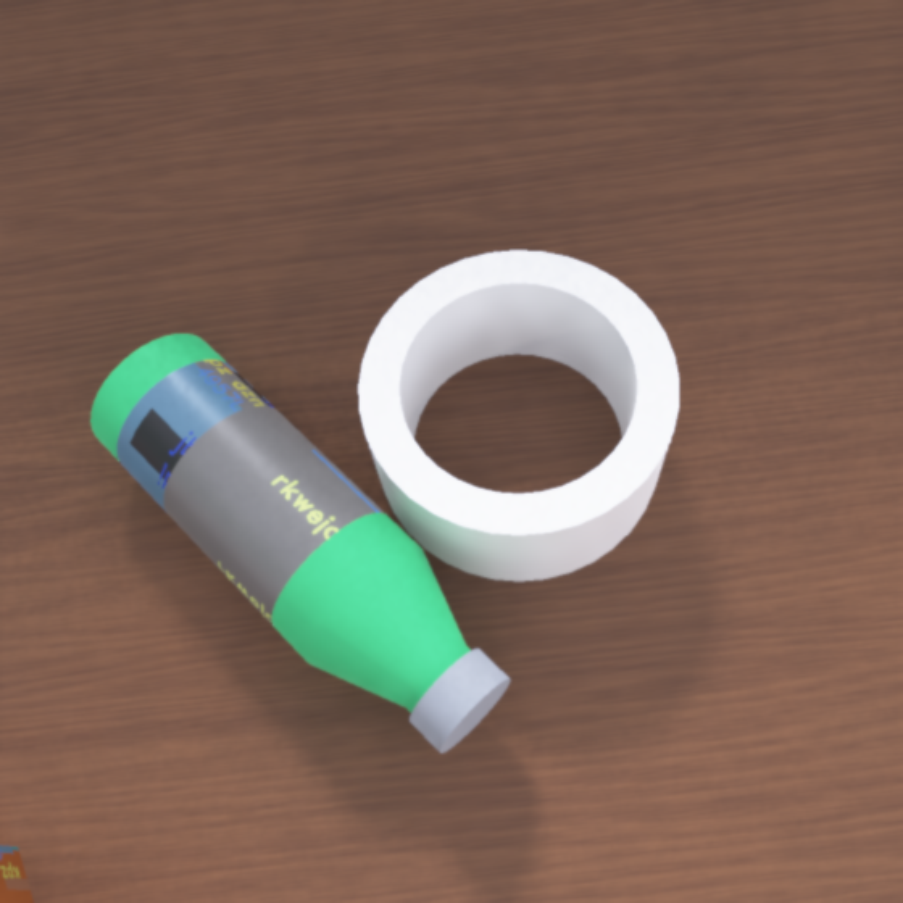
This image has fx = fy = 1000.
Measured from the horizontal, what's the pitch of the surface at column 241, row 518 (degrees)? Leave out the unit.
25

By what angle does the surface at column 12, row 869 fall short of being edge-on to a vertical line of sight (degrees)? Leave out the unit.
0

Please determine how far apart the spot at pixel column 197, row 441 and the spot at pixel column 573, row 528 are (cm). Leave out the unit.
12

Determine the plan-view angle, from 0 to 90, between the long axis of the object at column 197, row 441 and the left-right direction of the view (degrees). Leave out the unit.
45

